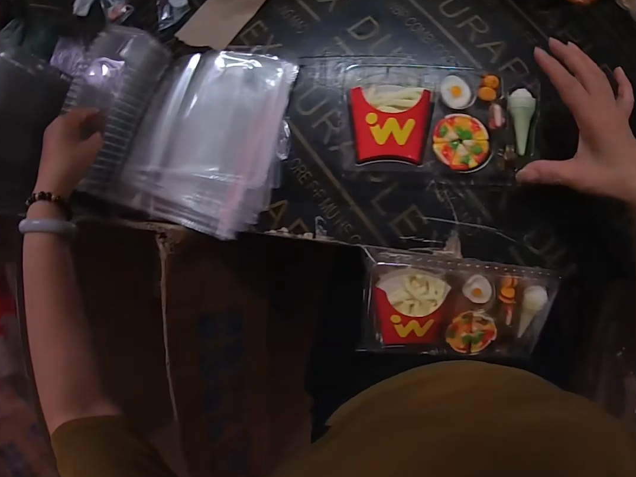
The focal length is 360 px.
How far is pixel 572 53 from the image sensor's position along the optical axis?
23.2 cm

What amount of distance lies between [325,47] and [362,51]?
0.042 meters

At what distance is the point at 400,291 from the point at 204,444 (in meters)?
0.338

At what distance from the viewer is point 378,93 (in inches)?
13.36

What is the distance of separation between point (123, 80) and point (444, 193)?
0.394 m

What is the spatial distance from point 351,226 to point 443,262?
0.099 metres

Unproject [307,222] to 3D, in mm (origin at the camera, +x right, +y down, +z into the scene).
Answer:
(-11, -16, 373)

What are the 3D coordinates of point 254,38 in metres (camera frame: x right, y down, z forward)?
(-0.089, -0.238, 0.387)

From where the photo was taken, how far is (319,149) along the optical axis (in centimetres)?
36.9

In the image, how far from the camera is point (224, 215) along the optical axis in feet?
1.270

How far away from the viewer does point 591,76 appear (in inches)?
8.82

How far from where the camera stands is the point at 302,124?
14.65 inches

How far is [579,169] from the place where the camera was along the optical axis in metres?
0.234

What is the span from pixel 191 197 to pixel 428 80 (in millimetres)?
285

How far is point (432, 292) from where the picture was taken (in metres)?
0.360

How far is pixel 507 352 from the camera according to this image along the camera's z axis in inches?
14.24

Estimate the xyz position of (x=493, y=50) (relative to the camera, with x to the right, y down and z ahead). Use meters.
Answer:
(0.179, -0.213, 0.326)

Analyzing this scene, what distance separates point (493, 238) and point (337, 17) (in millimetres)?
305
